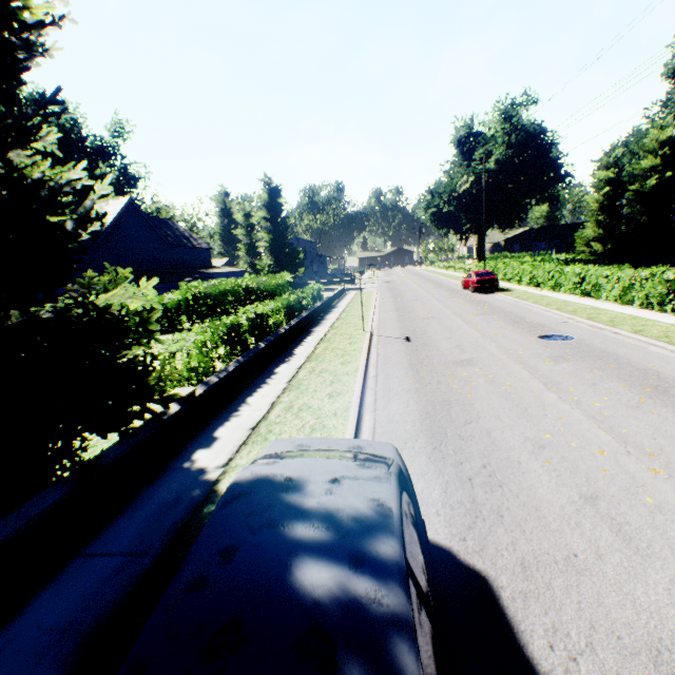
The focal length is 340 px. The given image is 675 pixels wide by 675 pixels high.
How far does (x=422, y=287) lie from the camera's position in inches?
1387

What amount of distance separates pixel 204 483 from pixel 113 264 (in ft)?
107

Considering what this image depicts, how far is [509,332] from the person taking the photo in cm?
1338

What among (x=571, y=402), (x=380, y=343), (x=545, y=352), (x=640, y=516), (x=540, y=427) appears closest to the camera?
(x=640, y=516)

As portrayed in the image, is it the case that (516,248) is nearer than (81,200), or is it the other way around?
(81,200)

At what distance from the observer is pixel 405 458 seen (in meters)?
5.72

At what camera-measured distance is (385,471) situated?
113 inches

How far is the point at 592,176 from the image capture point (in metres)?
35.2

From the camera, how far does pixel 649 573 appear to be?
3389mm

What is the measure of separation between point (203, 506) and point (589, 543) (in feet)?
15.9

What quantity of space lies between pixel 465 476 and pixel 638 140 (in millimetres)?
58886

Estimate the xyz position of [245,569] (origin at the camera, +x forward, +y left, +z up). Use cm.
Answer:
(191, 52, -131)

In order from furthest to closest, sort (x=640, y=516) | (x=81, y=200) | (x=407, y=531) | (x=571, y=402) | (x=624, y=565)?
(x=81, y=200), (x=571, y=402), (x=640, y=516), (x=624, y=565), (x=407, y=531)

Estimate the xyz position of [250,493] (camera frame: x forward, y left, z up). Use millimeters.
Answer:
(2547, 657, -1174)

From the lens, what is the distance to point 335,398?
324 inches

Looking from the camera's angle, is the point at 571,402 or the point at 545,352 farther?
the point at 545,352

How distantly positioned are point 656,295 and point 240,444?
17.3 metres

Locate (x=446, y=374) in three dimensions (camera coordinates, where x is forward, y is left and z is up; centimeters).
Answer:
(941, -304, -104)

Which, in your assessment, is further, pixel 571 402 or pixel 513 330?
pixel 513 330

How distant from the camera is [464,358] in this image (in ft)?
35.2

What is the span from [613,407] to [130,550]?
856 centimetres

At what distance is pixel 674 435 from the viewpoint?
223 inches

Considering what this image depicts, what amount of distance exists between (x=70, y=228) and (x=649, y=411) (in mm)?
10816
